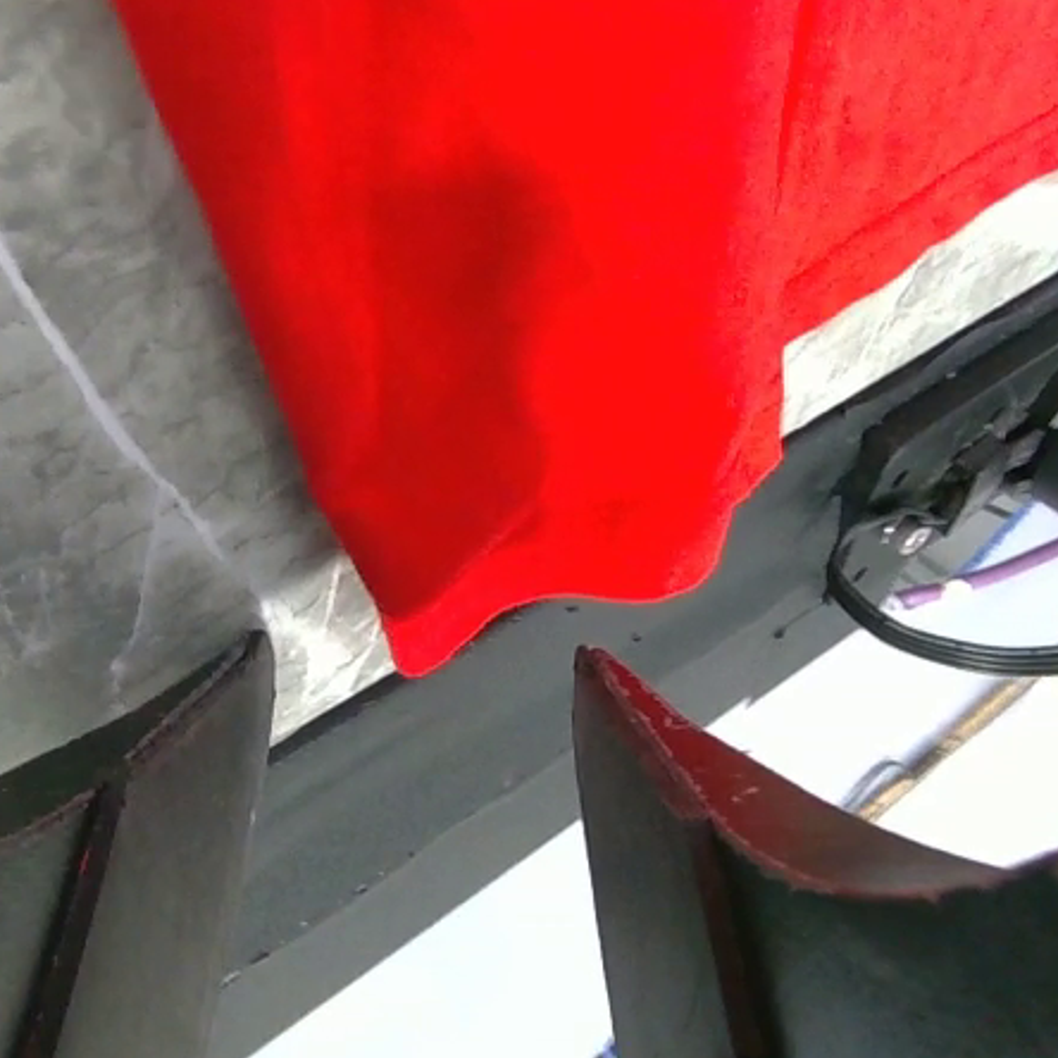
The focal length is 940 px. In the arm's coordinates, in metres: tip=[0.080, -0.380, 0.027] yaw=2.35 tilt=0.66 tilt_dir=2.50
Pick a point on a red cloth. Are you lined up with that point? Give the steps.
Red cloth: pixel (532, 218)
Spot straight below the gripper: (411, 653)
Gap right in the picture ≈ 0.019 m
Gap up in the picture ≈ 0.068 m
Picture right, in the arm's axes = (cos(yaw), sin(yaw)) = (cos(2.35), sin(2.35)) = (-0.703, 0.711)
Picture up, in the arm's axes = (-sin(yaw), cos(yaw)) = (-0.711, -0.703)
Move = gap right · picture right + gap up · picture up = 0.019 · (-0.703, 0.711) + 0.068 · (-0.711, -0.703) = (-0.062, -0.034) m
New position = tip + move = (0.080, -0.380) + (-0.062, -0.034) = (0.018, -0.414) m
Distance to move = √((-0.062)² + (-0.034)²) = 0.071 m
Lined up (within 0.02 m)? 0.071 ≥ 0.02, so no
